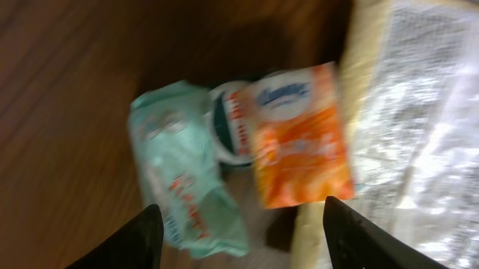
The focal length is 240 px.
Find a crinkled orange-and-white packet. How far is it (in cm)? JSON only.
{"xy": [298, 146], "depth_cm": 12.8}
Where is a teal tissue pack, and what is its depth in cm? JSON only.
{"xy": [182, 186], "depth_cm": 15.5}
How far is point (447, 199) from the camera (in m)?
0.146
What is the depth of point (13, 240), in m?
0.212
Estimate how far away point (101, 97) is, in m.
0.191
